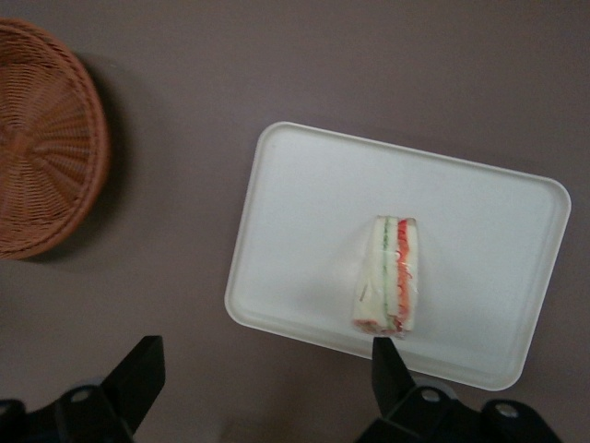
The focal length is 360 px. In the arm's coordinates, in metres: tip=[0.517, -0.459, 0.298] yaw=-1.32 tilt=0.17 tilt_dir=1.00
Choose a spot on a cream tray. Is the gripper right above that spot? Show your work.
Cream tray: at (304, 204)
Where the gripper would land: (314, 257)
Gap right in the picture ≈ -0.012 m
Gap up in the picture ≈ 0.068 m
Picture right, in the arm's axes = (cos(yaw), sin(yaw)) = (cos(-1.32), sin(-1.32)) = (0.248, -0.969)
Picture up, in the arm's axes = (-sin(yaw), cos(yaw)) = (0.969, 0.248)
Move = gap right · picture right + gap up · picture up = -0.012 · (0.248, -0.969) + 0.068 · (0.969, 0.248) = (0.063, 0.028) m
New position = tip + move = (0.517, -0.459) + (0.063, 0.028) = (0.580, -0.431) m
Length of the move = √(0.063² + 0.028²) = 0.069 m
Lined up (within 0.02 m)? 0.069 ≥ 0.02, so no
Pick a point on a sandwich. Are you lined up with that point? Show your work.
Sandwich: at (388, 274)
Where the gripper would land: (314, 257)
Gap right in the picture ≈ 0.084 m
Gap up in the picture ≈ -0.009 m
Picture right, in the arm's axes = (cos(yaw), sin(yaw)) = (cos(-1.32), sin(-1.32)) = (0.248, -0.969)
Picture up, in the arm's axes = (-sin(yaw), cos(yaw)) = (0.969, 0.248)
Move = gap right · picture right + gap up · picture up = 0.084 · (0.248, -0.969) + (-0.009) · (0.969, 0.248) = (0.012, -0.084) m
New position = tip + move = (0.517, -0.459) + (0.012, -0.084) = (0.529, -0.543) m
Length of the move = √(0.012² + (-0.084)²) = 0.085 m
Lined up (within 0.02 m)? 0.085 ≥ 0.02, so no
